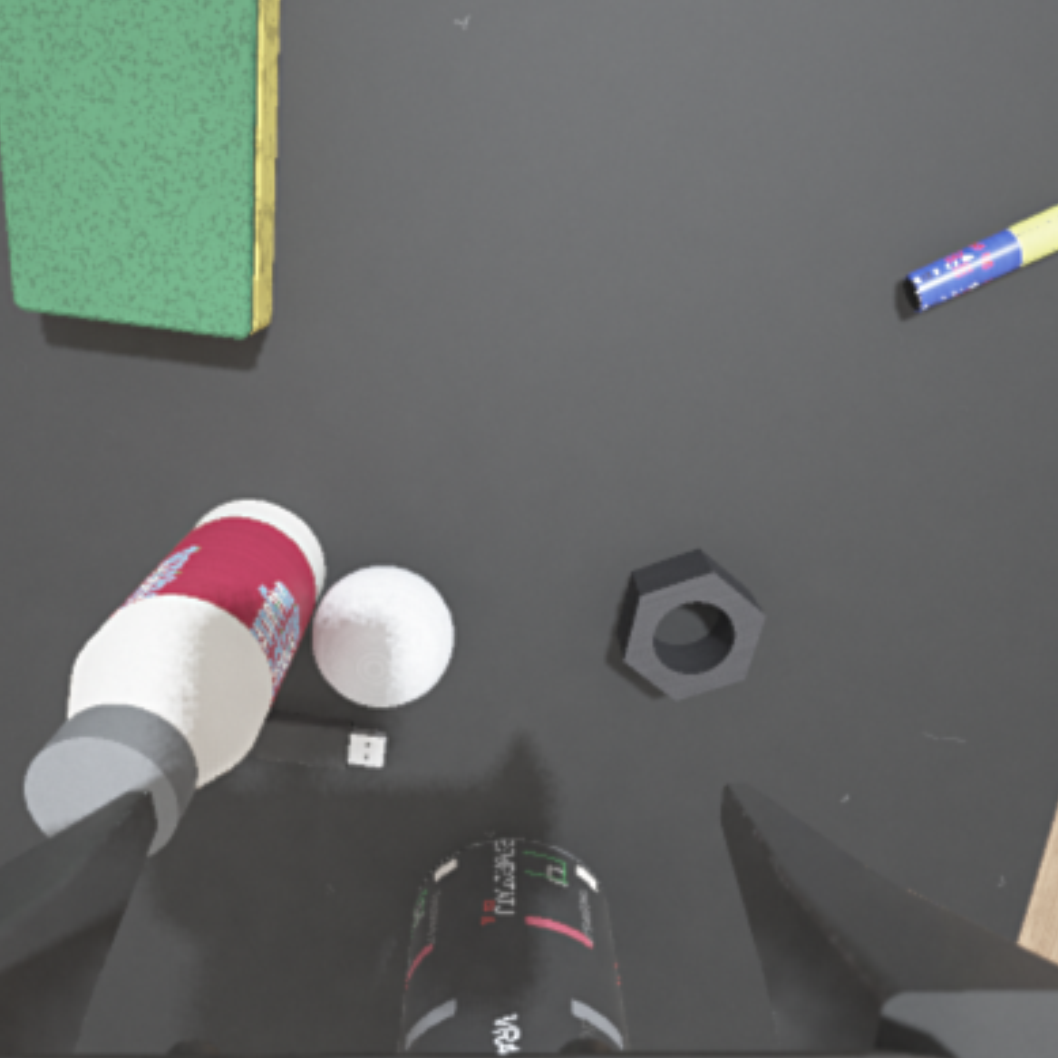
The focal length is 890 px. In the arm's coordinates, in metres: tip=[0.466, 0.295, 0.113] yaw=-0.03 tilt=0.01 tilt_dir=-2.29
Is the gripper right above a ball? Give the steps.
Ball: pixel (382, 637)
Where the gripper would land: (466, 504)
Gap right in the picture: about -0.023 m
Gap up in the picture: about -0.026 m
Picture right, in the arm's axes = (cos(yaw), sin(yaw)) = (cos(-0.03), sin(-0.03)) = (1.000, -0.030)
Picture up, in the arm's axes = (-sin(yaw), cos(yaw)) = (0.030, 1.000)
Move = gap right * picture right + gap up * picture up = -0.023 * (1.000, -0.030) + (-0.026) * (0.030, 1.000) = (-0.024, -0.025) m
Goal = tip + move = (0.466, 0.295) + (-0.024, -0.025) = (0.442, 0.270) m
Length of the move = sqrt((-0.024)^2 + (-0.025)^2) = 0.035 m
Lined up (within 0.02 m)? 0.035 >= 0.02, so no
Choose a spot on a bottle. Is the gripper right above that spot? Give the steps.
Bottle: pixel (183, 670)
Where the gripper would land: (466, 504)
Gap right in the picture: about -0.058 m
Gap up in the picture: about -0.005 m
Picture right, in the arm's axes = (cos(yaw), sin(yaw)) = (cos(-0.03), sin(-0.03)) = (1.000, -0.030)
Picture up, in the arm's axes = (-sin(yaw), cos(yaw)) = (0.030, 1.000)
Move = gap right * picture right + gap up * picture up = -0.058 * (1.000, -0.030) + (-0.005) * (0.030, 1.000) = (-0.058, -0.003) m
Goal = tip + move = (0.466, 0.295) + (-0.058, -0.003) = (0.408, 0.292) m
Length of the move = sqrt((-0.058)^2 + (-0.003)^2) = 0.058 m
Lined up (within 0.02 m)? 0.058 >= 0.02, so no
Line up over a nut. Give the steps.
Nut: pixel (705, 654)
Where the gripper would land: (466, 504)
Gap right in the picture: about 0.076 m
Gap up in the picture: about -0.048 m
Picture right, in the arm's axes = (cos(yaw), sin(yaw)) = (cos(-0.03), sin(-0.03)) = (1.000, -0.030)
Picture up, in the arm's axes = (-sin(yaw), cos(yaw)) = (0.030, 1.000)
Move = gap right * picture right + gap up * picture up = 0.076 * (1.000, -0.030) + (-0.048) * (0.030, 1.000) = (0.075, -0.050) m
Goal = tip + move = (0.466, 0.295) + (0.075, -0.050) = (0.541, 0.245) m
Length of the move = sqrt(0.075^2 + (-0.050)^2) = 0.090 m
Lined up to begin with (within 0.02 m)? 0.090 >= 0.02, so no
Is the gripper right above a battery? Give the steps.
Battery: pixel (996, 254)
Where the gripper would land: (466, 504)
Gap right in the picture: about 0.142 m
Gap up in the picture: about 0.069 m
Picture right, in the arm's axes = (cos(yaw), sin(yaw)) = (cos(-0.03), sin(-0.03)) = (1.000, -0.030)
Picture up, in the arm's axes = (-sin(yaw), cos(yaw)) = (0.030, 1.000)
Move = gap right * picture right + gap up * picture up = 0.142 * (1.000, -0.030) + 0.069 * (0.030, 1.000) = (0.144, 0.065) m
Goal = tip + move = (0.466, 0.295) + (0.144, 0.065) = (0.610, 0.360) m
Length of the move = sqrt(0.144^2 + 0.065^2) = 0.158 m
Lined up (within 0.02 m)? 0.158 >= 0.02, so no
